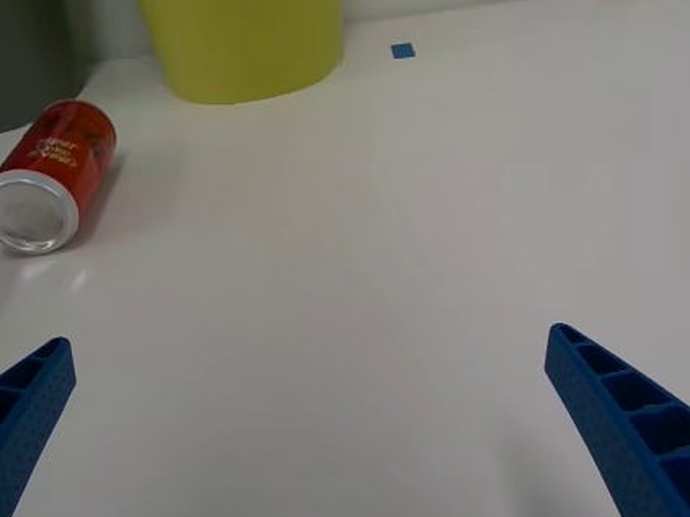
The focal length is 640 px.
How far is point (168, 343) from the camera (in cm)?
28.1
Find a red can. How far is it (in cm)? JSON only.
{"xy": [51, 175], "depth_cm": 33.8}
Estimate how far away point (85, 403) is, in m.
0.26
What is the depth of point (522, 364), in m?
0.24
